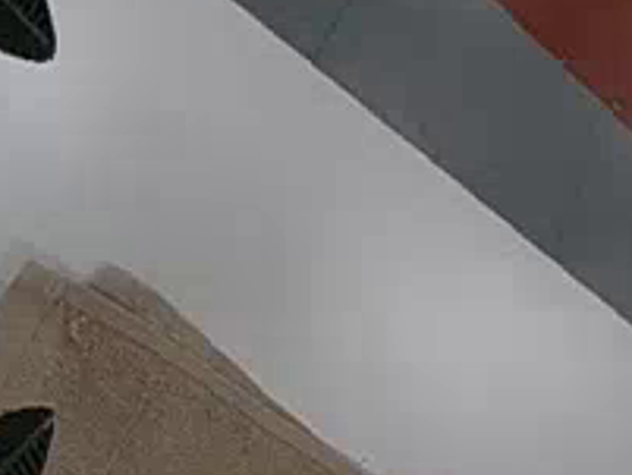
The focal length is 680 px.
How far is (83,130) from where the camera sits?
323mm

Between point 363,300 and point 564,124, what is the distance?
1870 millimetres

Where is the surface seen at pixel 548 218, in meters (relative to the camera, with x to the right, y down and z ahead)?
(0.638, -0.052, 1.858)

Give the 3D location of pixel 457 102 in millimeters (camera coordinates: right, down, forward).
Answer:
(380, -363, 1823)

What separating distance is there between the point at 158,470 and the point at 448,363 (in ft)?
0.587

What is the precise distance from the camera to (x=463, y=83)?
6.125ft

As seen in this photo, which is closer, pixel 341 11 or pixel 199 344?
pixel 199 344

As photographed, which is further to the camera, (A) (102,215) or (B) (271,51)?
(B) (271,51)

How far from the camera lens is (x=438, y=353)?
39.2cm

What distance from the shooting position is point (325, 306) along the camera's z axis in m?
0.362

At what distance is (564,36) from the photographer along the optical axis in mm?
2236

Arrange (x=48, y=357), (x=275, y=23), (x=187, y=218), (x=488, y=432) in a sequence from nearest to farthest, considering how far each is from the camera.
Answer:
(x=48, y=357)
(x=187, y=218)
(x=488, y=432)
(x=275, y=23)

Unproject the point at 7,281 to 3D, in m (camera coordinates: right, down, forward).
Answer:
(-0.128, 0.018, 0.283)

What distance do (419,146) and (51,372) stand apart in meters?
1.482

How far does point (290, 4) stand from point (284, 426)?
145.1 centimetres

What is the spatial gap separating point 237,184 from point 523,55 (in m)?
1.916

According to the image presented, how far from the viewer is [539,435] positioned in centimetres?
41.3

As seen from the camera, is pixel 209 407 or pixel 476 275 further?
pixel 476 275

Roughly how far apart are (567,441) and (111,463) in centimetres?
28.3

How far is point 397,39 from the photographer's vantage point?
178.5cm

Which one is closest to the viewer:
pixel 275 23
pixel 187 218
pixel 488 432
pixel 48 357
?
pixel 48 357

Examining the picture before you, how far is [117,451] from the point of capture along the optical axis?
0.284m

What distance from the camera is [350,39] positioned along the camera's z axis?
1.688m
